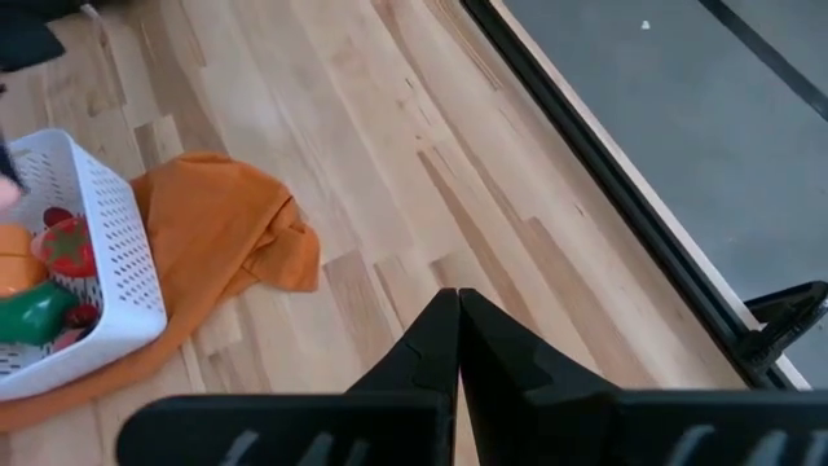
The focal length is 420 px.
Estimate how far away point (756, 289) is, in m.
1.219
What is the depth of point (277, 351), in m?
0.372
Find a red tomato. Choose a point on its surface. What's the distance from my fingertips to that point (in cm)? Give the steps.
Where the fingertips would meet: pixel (462, 304), depth ≈ 10.9 cm
Red tomato: pixel (65, 247), depth ≈ 35.6 cm
Ahead = object depth - fingertip depth = 35.6 - 10.9 = 24.7 cm
Right of the fingertips ≈ -31.7 cm
Down from the fingertips ≈ -0.6 cm
Distance = sqrt(ahead^2 + right^2 + down^2) = sqrt(24.7^2 + (-31.7)^2 + (-0.6)^2) = 40.2 cm
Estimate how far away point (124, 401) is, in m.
0.362
